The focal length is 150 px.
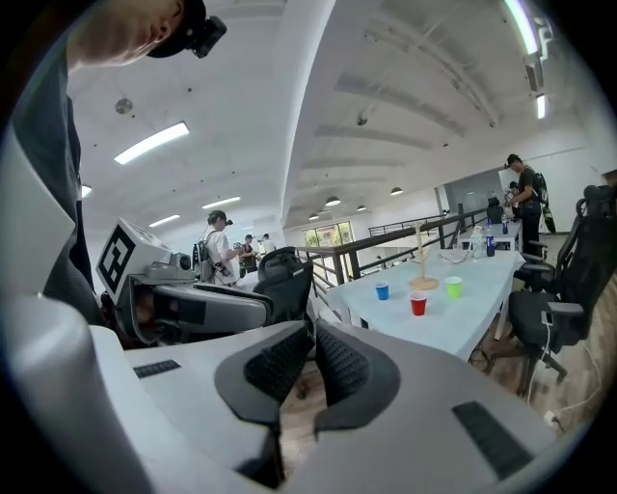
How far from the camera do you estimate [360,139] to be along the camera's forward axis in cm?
357.1

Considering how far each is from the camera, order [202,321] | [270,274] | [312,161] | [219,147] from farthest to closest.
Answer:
1. [312,161]
2. [219,147]
3. [270,274]
4. [202,321]

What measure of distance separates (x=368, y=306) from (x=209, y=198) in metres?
6.12

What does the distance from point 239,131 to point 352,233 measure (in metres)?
6.15

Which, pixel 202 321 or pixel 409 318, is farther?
pixel 409 318

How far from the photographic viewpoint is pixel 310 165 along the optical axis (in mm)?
4537

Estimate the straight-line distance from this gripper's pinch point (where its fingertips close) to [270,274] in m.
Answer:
0.72

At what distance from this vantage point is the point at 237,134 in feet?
8.31

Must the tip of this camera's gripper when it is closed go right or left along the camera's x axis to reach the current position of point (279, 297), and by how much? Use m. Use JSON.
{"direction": "left", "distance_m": 0.192}

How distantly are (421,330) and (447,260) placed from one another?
81.7 cm

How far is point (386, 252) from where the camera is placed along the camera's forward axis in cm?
655.3

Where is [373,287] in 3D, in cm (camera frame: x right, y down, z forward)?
(37.9, 23.8, 85.5)

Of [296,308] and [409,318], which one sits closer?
[409,318]

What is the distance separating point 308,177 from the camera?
5.12m

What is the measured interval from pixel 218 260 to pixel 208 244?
212mm

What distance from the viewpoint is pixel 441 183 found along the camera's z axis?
426.2 cm

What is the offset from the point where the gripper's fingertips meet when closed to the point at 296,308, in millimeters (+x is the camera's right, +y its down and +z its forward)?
(-108, 364, 871)

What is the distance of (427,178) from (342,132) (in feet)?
13.73

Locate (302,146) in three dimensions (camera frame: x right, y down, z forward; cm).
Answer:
(-12.4, -120.4, 149.9)

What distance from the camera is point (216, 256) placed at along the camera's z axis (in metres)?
1.49

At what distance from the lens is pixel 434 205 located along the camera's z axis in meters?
4.88

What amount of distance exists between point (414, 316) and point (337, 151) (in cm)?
491.7

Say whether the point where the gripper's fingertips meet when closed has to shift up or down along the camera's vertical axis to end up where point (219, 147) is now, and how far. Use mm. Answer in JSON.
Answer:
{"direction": "up", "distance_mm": 2489}

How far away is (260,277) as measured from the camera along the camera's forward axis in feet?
2.52

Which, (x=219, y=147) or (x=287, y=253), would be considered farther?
(x=219, y=147)

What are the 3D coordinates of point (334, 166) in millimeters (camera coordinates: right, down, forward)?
(774, -3009, 4871)

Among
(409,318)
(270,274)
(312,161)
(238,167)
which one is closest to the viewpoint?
(409,318)
